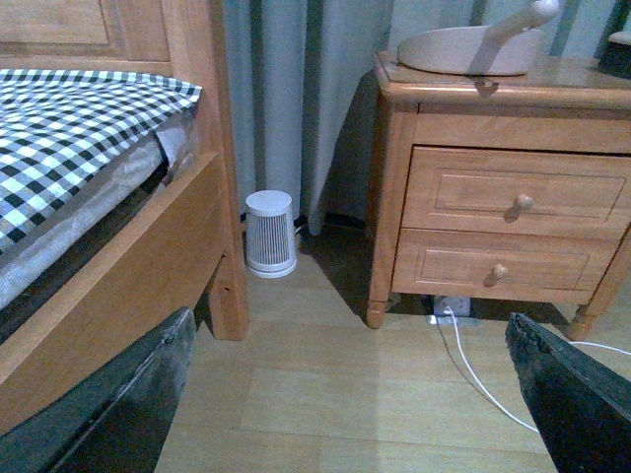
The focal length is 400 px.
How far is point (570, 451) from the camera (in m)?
0.079
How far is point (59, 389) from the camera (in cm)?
26.8
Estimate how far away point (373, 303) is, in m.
0.796
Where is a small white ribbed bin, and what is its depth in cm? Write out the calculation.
Position in the image: (270, 248)
Opposite edges: (270, 190), (271, 277)
Span in pixels = sqrt((271 - 270)^2 + (277 - 190)^2) = 87 px
Physical span ≈ 20.9 cm
Distance = focal length * physical span / span in pixels = 400 * 20.9 / 87 = 96.1 cm
